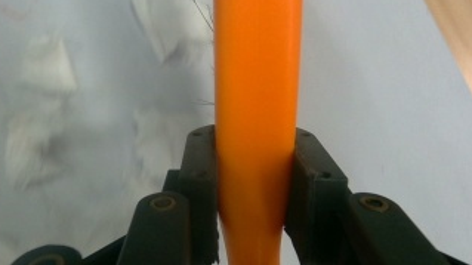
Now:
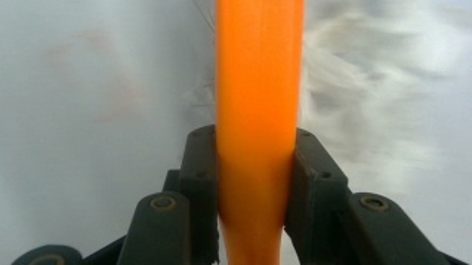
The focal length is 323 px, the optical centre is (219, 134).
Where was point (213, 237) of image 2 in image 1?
on the gripper
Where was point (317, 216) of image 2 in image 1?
on the gripper
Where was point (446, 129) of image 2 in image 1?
hidden
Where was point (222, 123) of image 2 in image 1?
moved
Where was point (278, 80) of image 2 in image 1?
moved
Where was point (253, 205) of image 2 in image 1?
moved
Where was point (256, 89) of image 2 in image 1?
moved
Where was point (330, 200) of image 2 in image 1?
on the gripper
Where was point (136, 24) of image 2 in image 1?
out of view
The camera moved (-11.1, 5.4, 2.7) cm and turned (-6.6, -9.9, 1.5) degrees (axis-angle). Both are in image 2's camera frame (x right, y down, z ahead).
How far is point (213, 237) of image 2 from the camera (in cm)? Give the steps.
In image 1: it moves with the camera, so can't triangulate
Depth by eye ≈ 7.8 cm
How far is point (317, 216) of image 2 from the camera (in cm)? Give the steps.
In image 1: it moves with the camera, so can't triangulate
Depth by eye ≈ 7.6 cm
